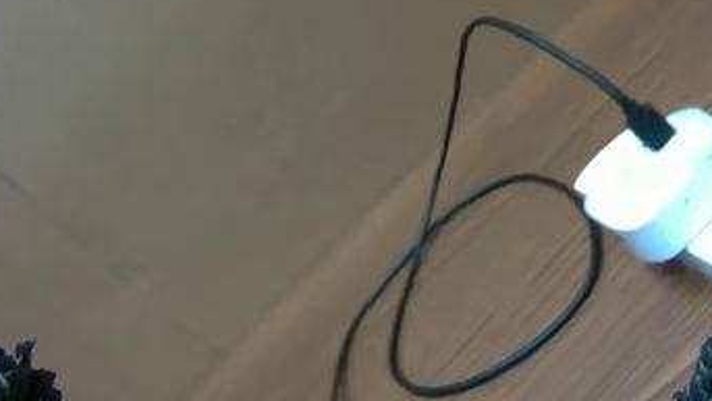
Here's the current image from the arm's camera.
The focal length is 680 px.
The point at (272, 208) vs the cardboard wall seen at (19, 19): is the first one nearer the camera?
No.

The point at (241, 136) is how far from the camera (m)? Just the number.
0.62

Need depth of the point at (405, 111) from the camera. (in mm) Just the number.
639

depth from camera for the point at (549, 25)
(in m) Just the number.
0.64

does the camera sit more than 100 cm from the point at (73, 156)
No.

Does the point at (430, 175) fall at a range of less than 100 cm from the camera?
Yes.

